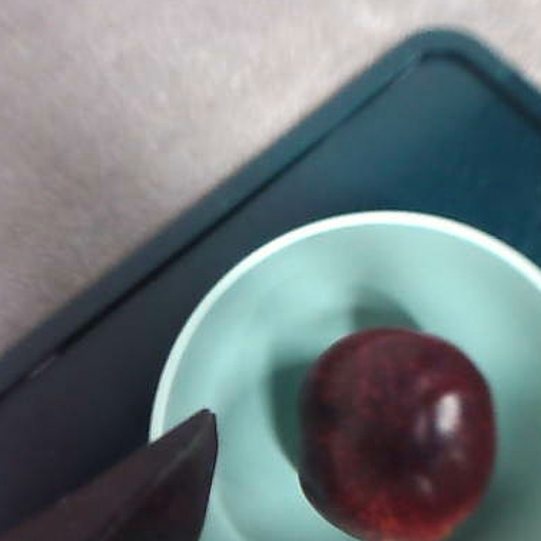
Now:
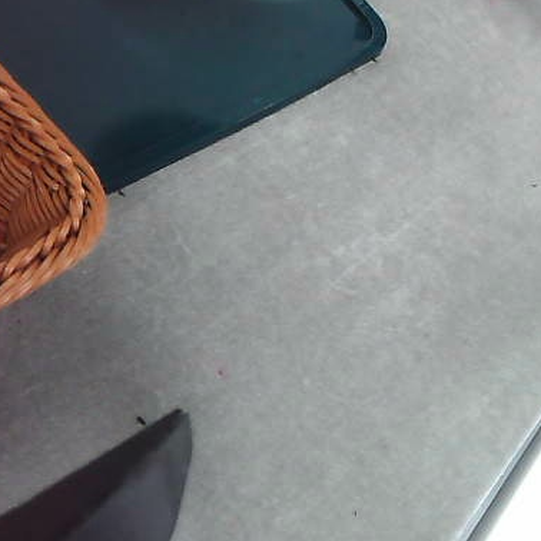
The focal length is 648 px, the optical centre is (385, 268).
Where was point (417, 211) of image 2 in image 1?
out of view
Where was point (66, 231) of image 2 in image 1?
out of view
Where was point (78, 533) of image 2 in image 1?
on the gripper
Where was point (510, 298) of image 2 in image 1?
out of view
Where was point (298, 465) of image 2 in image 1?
out of view
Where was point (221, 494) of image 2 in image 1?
out of view
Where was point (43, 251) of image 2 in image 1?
out of view
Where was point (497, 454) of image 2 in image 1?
out of view
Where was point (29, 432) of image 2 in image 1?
out of view
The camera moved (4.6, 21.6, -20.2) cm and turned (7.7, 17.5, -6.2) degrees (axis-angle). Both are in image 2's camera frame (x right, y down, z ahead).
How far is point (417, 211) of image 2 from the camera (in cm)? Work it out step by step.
In image 1: out of view, so can't triangulate
Estimated depth ≈ 43.0 cm
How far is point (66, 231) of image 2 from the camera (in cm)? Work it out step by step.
In image 1: out of view, so can't triangulate
Estimated depth ≈ 26.3 cm
